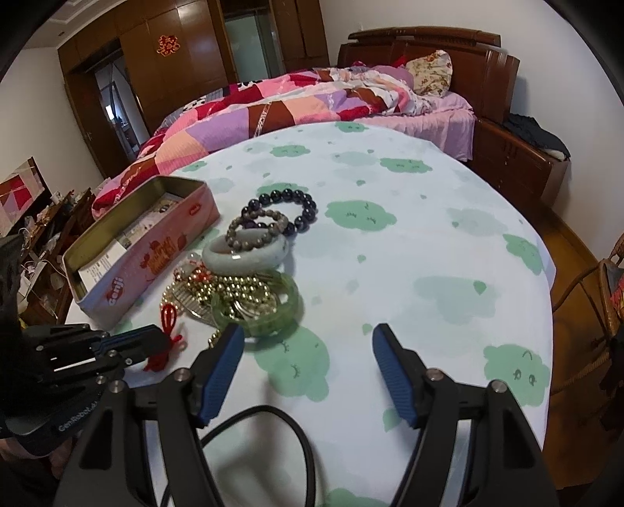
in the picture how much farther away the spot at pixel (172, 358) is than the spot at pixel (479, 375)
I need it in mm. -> 52 mm
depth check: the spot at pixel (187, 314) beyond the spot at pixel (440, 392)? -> yes
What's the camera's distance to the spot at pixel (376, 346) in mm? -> 111 mm
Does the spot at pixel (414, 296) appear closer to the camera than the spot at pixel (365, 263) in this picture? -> yes
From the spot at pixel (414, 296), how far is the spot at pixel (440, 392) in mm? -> 103 mm
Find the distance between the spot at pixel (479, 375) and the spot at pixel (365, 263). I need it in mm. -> 121 mm
